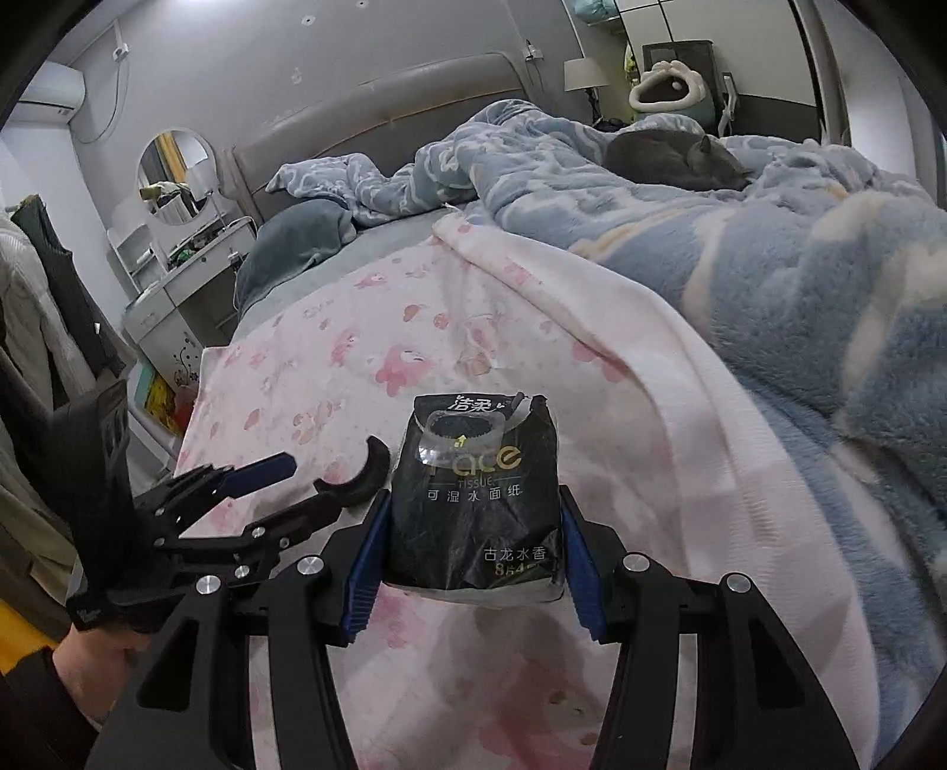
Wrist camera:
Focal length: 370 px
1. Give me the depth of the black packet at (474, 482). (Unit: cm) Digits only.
11.0
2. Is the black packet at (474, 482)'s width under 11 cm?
Yes
